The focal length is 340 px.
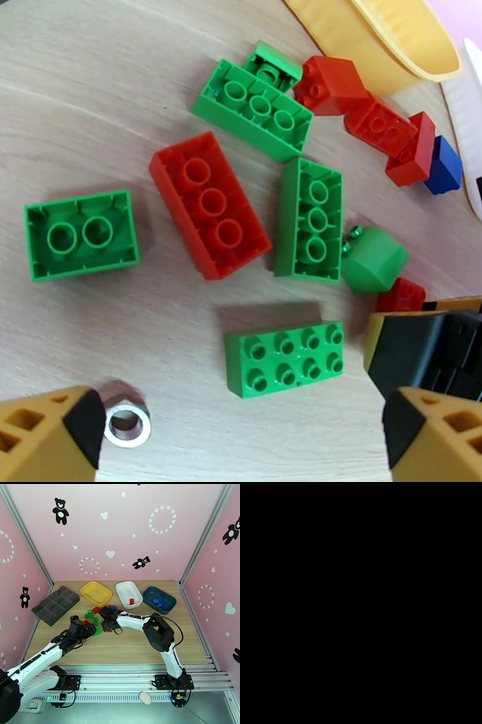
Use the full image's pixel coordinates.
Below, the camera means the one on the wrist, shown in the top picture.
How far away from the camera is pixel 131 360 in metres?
0.145

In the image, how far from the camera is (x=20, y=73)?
0.445 ft

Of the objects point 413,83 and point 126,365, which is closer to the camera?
point 126,365

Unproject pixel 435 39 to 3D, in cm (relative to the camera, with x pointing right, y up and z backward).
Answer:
(20.2, 21.1, -24.6)

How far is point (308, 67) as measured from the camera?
18.8cm

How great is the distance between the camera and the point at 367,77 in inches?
8.36

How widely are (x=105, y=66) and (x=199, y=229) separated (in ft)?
0.364

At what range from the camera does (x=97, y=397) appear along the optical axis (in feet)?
0.288

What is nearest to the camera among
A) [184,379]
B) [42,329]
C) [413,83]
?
[42,329]

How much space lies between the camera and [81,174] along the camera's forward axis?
0.483 ft

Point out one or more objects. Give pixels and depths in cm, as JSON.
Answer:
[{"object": "small metal nut", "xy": [127, 422], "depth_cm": 13.6}]

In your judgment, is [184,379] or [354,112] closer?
[184,379]

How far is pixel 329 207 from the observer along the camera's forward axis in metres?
0.186

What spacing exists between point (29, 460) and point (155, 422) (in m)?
0.105

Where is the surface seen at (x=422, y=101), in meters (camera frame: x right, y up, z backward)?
(0.192, 0.149, -0.289)

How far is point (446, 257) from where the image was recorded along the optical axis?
263 mm

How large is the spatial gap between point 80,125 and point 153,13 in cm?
9.8

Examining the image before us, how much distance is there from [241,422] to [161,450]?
0.047 m
